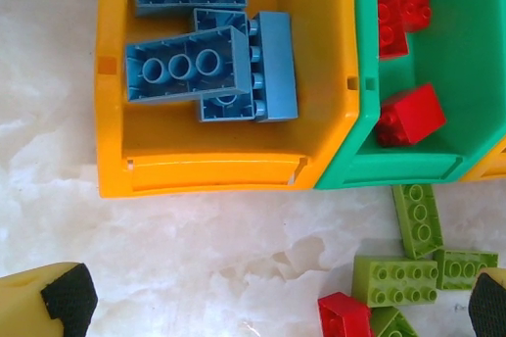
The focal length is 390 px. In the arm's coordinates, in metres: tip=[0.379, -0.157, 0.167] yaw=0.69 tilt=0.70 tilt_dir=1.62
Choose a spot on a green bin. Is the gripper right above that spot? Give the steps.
Green bin: at (460, 24)
Where the gripper would land: (166, 220)
Offset right in the picture ~ 0.189 m
Offset up in the picture ~ 0.135 m
Picture right, in the arm's axes = (cos(yaw), sin(yaw)) = (cos(0.69), sin(0.69)) = (0.771, 0.637)
Picture up, in the arm's axes = (-sin(yaw), cos(yaw)) = (-0.637, 0.771)
Move = offset right * picture right + offset up * picture up = 0.189 * (0.771, 0.637) + 0.135 * (-0.637, 0.771) = (0.060, 0.224) m
New position = tip + move = (0.379, -0.157) + (0.060, 0.224) = (0.439, 0.067) m
Length of the move = sqrt(0.060**2 + 0.224**2) = 0.232 m
Lined up (within 0.02 m)? 0.232 >= 0.02, so no
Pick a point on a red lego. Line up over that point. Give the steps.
Red lego: at (345, 333)
Where the gripper would land: (166, 220)
Offset right in the picture ~ 0.106 m
Offset up in the picture ~ -0.072 m
Picture right, in the arm's axes = (cos(yaw), sin(yaw)) = (cos(0.69), sin(0.69)) = (0.771, 0.637)
Picture up, in the arm's axes = (-sin(yaw), cos(yaw)) = (-0.637, 0.771)
Move = offset right * picture right + offset up * picture up = 0.106 * (0.771, 0.637) + (-0.072) * (-0.637, 0.771) = (0.128, 0.012) m
New position = tip + move = (0.379, -0.157) + (0.128, 0.012) = (0.507, -0.145) m
Length of the move = sqrt(0.128**2 + 0.012**2) = 0.129 m
Lined up before the move (within 0.02 m)? 0.129 >= 0.02, so no
